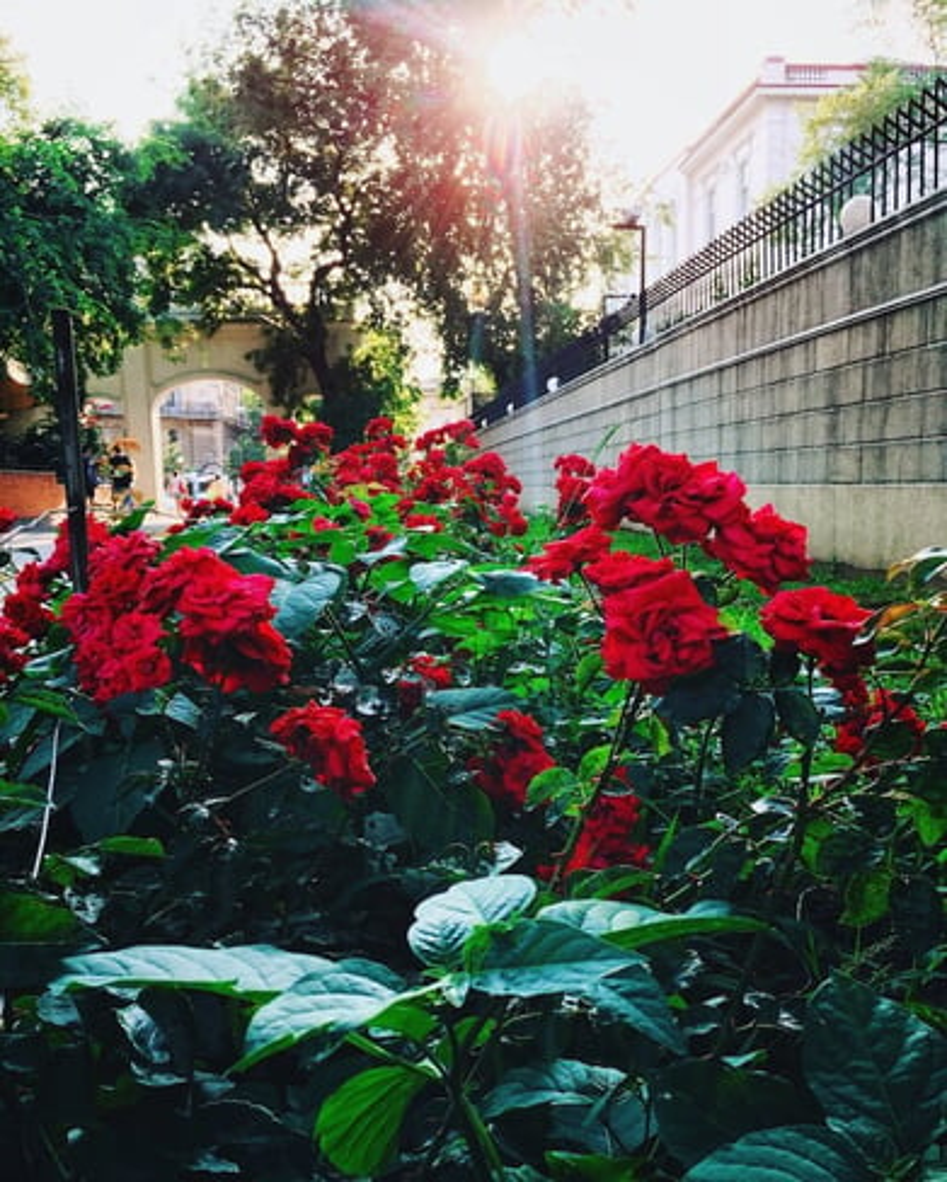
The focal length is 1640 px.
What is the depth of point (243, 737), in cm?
138.0
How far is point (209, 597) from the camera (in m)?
1.316
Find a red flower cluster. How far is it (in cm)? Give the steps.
Position in the image: (163, 604)
Opposite edges: (64, 606), (284, 640)
Size in pixels = √((284 - 64)² + (640 - 606)²) = 223 px
True size ≈ 18.0 cm
Distance from the camera = focal length × true size / size in pixels = 1640 × 18.0 / 223 = 132.4 cm
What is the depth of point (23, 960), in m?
1.226
